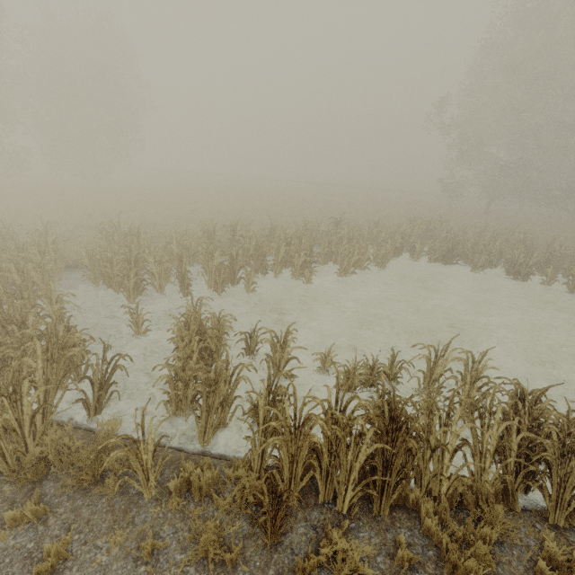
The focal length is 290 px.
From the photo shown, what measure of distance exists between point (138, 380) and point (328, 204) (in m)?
25.6

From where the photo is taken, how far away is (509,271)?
14.3 m

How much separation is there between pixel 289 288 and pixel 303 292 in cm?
60

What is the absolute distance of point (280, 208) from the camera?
26609 millimetres

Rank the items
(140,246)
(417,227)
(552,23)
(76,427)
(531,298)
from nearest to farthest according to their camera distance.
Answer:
(76,427) → (140,246) → (531,298) → (417,227) → (552,23)

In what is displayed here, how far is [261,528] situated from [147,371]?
4.84 metres

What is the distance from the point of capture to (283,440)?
12.0 ft

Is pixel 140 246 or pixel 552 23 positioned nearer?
pixel 140 246

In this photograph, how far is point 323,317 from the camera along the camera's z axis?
414 inches

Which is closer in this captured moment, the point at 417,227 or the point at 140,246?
the point at 140,246

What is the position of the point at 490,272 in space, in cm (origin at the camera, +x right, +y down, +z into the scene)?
(1115, -81, 1576)

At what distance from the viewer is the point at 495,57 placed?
26.0 metres

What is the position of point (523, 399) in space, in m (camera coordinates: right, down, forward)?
(4.41, 2.09, 5.37)

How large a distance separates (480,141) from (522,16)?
8.09 meters

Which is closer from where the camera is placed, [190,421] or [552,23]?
[190,421]

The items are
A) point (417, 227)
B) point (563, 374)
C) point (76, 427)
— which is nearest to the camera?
point (76, 427)

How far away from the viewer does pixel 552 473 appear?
4.16 meters

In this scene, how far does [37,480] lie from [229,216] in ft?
60.6

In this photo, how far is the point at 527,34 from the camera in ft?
72.5

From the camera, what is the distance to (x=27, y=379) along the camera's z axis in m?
4.01

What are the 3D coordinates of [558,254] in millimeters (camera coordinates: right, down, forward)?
(14295, -1731, 15172)
